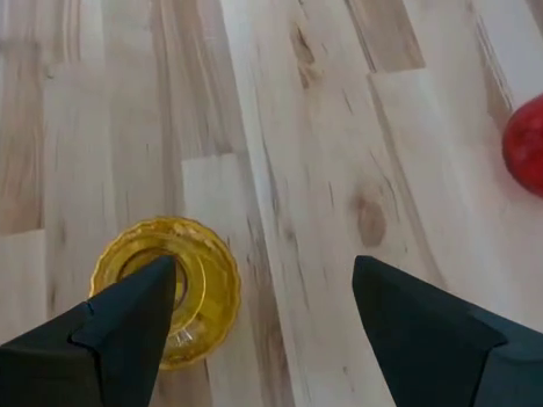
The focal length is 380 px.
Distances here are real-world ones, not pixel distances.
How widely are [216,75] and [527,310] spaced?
0.789 ft

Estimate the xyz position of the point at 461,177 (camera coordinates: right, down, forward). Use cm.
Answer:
(12.0, -1.6, 25.1)

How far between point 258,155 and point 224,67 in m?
0.07

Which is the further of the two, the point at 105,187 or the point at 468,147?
the point at 468,147

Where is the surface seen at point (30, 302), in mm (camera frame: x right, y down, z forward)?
(-141, 58, 206)

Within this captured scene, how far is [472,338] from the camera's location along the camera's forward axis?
0.07 m

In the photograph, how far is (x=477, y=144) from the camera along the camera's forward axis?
10.19 inches

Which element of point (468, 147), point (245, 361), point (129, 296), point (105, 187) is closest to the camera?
point (129, 296)

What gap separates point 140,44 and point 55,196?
0.12 meters

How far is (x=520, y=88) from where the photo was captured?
0.27m

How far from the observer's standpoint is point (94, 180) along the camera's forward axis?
0.755 feet

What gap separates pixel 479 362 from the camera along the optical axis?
0.06m

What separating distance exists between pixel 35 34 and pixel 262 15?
167 millimetres

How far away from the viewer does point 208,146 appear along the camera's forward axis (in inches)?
9.57

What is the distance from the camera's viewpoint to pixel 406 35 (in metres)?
0.28

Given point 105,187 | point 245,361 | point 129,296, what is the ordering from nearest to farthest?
point 129,296 → point 245,361 → point 105,187

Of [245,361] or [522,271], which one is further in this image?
[522,271]

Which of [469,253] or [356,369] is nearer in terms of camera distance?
[356,369]

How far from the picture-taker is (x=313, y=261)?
0.23 m

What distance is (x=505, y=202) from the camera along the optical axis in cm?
24.8

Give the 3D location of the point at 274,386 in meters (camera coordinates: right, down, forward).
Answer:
(0.001, 0.101, 0.205)

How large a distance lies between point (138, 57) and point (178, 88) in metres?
0.04

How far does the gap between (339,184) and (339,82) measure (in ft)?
0.24
